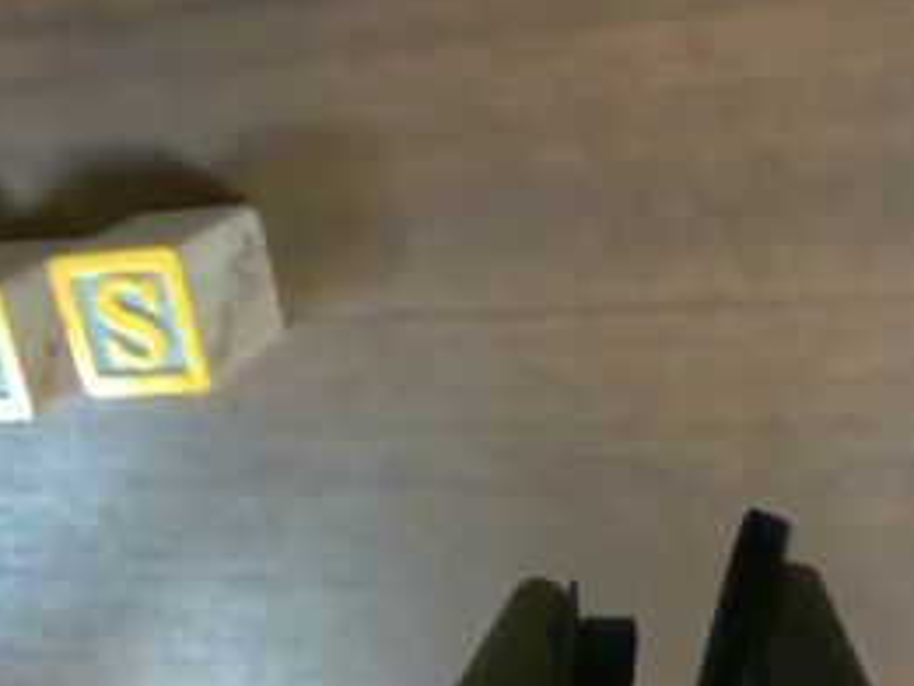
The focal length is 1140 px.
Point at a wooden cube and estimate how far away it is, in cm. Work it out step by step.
Location: (169, 313)
Endpoints: (66, 328), (271, 283)
Size in the image = √((271 − 66)² + (328 − 283)²) = 210 px
Physical size ≈ 4.1 cm
Depth = focal length × physical size ÷ size in the image = 1140 × 4.1 ÷ 210 = 22.3 cm
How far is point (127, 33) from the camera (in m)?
0.240
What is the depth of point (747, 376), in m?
0.228
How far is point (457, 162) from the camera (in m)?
0.230
